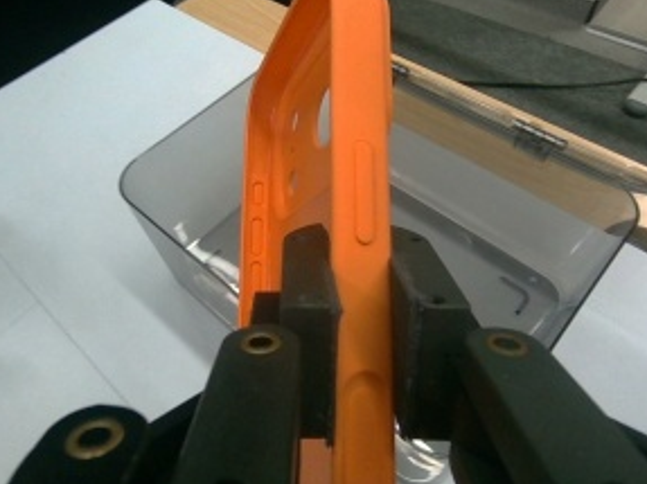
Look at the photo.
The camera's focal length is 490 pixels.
[INFO] less depth (the point at 296,260 vs the point at 591,59): The point at 296,260
[INFO] depth to the point at 643,210: 38 cm
[INFO] farther one between the point at 276,417 and the point at 136,66: The point at 136,66
[INFO] the point at 66,140 depth estimate: 43 cm
[INFO] the point at 204,93 z distance from camera: 46 cm
[INFO] real distance the point at 136,66 to the point at 296,260: 47 cm
[INFO] est. distance the point at 204,93 to the point at 276,417: 44 cm
